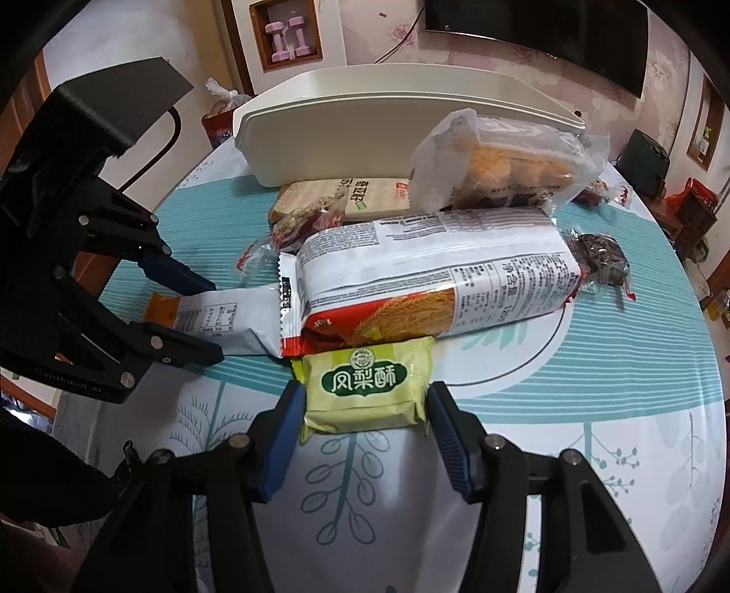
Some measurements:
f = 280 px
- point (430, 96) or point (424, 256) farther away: point (430, 96)
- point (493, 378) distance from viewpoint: 5.2 inches
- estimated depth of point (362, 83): 12.2 inches
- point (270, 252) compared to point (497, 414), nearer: point (497, 414)
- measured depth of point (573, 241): 6.7 inches
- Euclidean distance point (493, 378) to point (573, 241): 5.5 inches
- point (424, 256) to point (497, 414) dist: 3.3 inches
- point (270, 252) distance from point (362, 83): 13.3 inches
